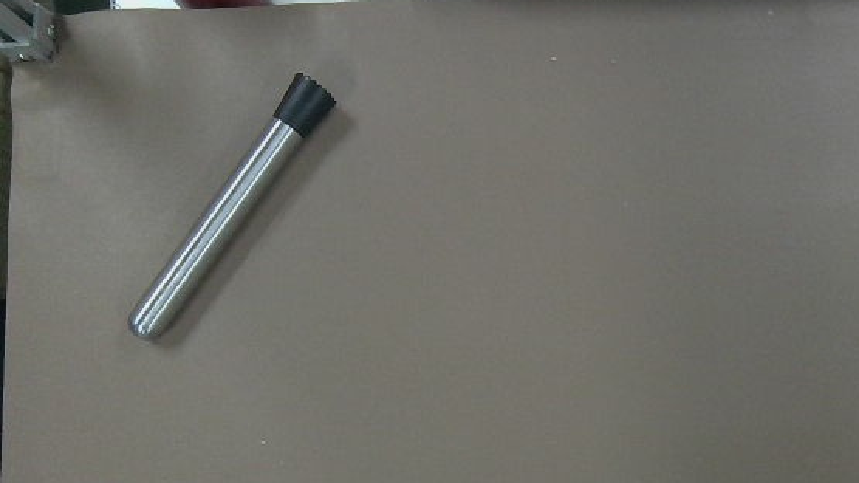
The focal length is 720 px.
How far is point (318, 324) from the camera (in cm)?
49.4
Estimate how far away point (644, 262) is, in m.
0.494
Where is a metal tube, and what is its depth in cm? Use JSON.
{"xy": [225, 226], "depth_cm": 48.8}
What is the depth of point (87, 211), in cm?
50.8
